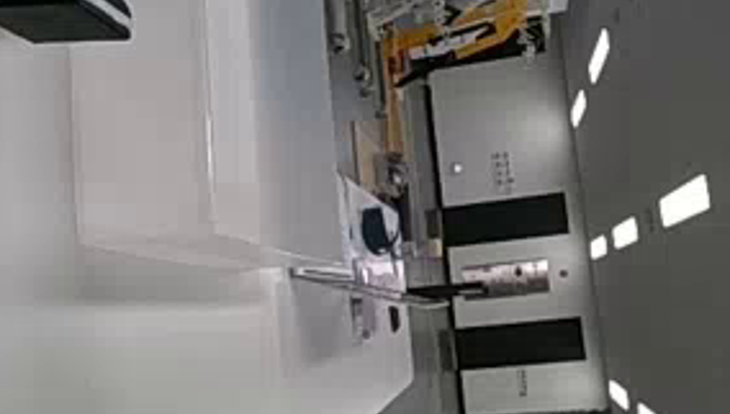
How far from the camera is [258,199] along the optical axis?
58.6 centimetres

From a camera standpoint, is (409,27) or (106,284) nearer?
(106,284)

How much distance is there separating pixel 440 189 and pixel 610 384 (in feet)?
14.989

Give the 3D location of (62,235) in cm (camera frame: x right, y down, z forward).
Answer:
(-17.0, 1.7, 32.6)

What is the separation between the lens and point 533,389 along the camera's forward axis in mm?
9675

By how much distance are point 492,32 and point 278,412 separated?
6.303 meters

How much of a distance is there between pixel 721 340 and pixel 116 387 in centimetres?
493.8

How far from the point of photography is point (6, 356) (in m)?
0.278

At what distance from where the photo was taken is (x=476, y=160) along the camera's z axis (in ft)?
34.070

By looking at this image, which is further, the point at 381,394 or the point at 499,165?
the point at 499,165

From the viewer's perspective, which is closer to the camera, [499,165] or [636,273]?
[636,273]

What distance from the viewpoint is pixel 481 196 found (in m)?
10.285

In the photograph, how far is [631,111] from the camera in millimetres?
6278

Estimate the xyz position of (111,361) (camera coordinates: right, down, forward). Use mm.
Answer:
(-154, 95, 345)

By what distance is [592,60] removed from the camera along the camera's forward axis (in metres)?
7.856

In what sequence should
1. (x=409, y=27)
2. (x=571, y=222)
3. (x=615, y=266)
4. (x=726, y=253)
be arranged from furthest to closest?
(x=571, y=222) → (x=615, y=266) → (x=409, y=27) → (x=726, y=253)

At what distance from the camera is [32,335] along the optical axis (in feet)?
0.964

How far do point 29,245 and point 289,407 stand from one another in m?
0.650

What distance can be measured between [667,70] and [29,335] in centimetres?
561.8

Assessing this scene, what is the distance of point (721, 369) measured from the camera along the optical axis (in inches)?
165.81

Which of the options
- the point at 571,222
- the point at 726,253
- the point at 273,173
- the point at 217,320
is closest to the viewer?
the point at 217,320

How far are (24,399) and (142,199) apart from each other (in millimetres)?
116

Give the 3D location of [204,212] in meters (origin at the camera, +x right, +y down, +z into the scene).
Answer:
(-0.085, 0.003, 0.306)
